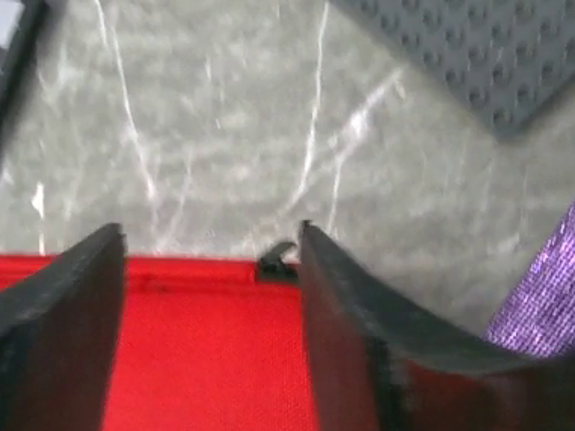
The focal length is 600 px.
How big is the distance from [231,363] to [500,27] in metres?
0.215

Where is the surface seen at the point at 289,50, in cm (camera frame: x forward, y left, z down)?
(36.6, -0.1, -10.3)

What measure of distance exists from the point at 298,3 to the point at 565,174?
7.19 inches

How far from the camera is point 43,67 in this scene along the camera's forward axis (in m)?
0.424

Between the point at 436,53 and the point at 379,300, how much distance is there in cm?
24.8

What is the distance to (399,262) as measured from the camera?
33.6cm

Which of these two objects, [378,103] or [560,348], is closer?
[560,348]

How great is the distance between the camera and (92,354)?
0.110 metres

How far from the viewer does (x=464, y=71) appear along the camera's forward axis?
31.4 centimetres

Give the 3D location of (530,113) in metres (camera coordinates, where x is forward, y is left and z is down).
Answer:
(0.304, -0.121, -0.051)

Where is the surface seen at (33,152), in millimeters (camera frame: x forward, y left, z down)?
(419, 186, -46)

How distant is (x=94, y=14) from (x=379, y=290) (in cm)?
38.3

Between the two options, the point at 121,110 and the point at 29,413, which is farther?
the point at 121,110

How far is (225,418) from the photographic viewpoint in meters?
0.254

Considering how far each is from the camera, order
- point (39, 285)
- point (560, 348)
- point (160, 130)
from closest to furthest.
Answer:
point (39, 285)
point (560, 348)
point (160, 130)

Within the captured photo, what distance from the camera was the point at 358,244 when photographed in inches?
13.54

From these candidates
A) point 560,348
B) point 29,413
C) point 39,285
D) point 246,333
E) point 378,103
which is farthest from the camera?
point 378,103

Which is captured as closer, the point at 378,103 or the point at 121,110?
the point at 378,103

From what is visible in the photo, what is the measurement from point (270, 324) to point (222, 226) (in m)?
0.127

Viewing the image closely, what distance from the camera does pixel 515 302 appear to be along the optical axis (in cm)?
29.2

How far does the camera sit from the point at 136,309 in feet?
0.896

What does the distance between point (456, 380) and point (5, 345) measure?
0.057 metres

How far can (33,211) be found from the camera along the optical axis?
0.414m
